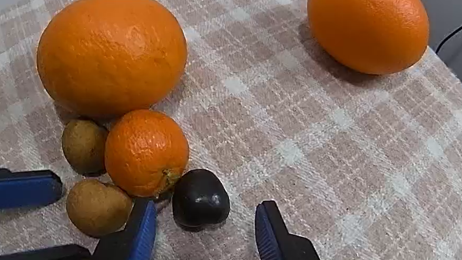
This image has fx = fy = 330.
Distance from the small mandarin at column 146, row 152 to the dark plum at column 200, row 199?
0.029 m
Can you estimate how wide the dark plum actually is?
0.024 m
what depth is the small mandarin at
0.126 m
